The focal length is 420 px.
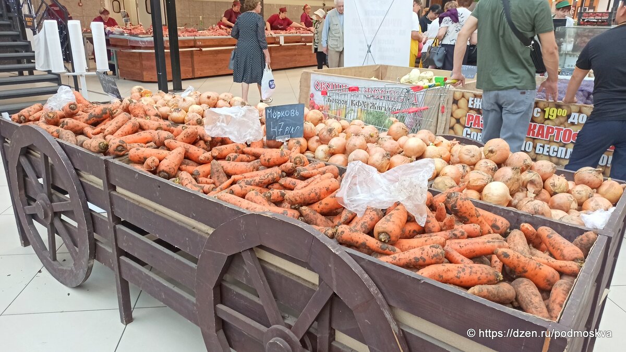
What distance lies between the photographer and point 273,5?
58.0ft

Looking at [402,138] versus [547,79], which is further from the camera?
[547,79]

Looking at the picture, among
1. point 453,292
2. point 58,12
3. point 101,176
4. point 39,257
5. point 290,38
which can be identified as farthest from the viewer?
point 290,38

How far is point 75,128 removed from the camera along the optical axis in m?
2.51

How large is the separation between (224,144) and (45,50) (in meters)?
6.45

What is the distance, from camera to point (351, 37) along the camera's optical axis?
625cm

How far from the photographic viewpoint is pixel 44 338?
2.19 meters

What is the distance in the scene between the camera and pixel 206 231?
1693 mm

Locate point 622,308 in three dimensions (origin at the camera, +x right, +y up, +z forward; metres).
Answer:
(1.85, -0.80, 2.49)

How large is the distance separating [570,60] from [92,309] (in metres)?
6.03

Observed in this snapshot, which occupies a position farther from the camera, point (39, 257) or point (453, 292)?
point (39, 257)

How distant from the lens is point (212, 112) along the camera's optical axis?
230 cm

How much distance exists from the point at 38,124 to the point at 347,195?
7.06 ft

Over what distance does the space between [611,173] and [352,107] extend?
2.27 metres

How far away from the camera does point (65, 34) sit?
9.20m

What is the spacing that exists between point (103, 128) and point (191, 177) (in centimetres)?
96

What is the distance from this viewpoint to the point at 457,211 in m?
1.50

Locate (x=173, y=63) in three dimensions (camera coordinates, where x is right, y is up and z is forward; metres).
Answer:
(-2.86, 2.31, 8.55)

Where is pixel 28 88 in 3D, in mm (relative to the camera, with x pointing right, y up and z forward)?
(-5099, 1561, 7441)

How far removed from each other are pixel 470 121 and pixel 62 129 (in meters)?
3.70

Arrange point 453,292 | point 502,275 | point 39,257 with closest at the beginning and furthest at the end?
point 453,292, point 502,275, point 39,257

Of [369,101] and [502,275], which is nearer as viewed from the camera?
[502,275]

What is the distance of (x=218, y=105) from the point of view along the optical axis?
311 centimetres
